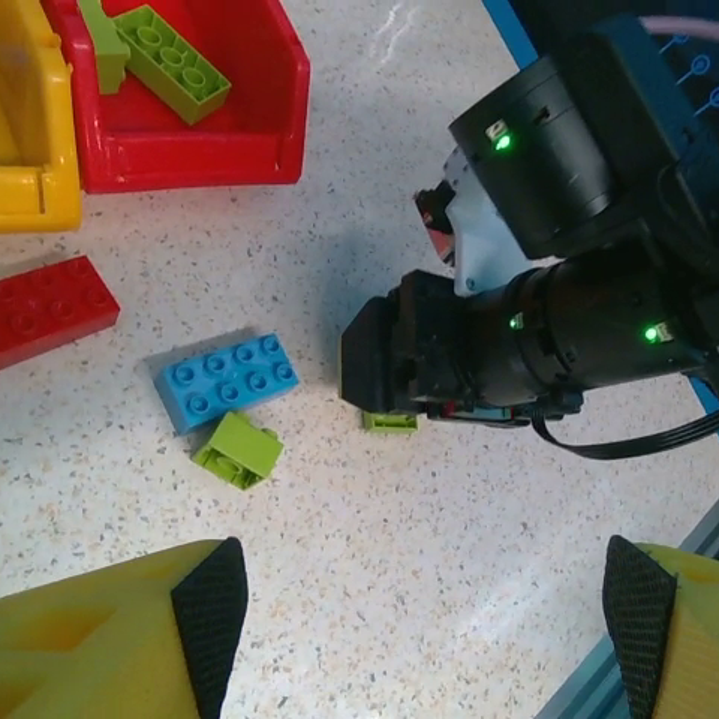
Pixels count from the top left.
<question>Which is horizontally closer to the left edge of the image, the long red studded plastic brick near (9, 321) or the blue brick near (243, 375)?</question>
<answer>the long red studded plastic brick</answer>
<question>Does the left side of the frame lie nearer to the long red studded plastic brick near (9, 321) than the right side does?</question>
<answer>yes</answer>
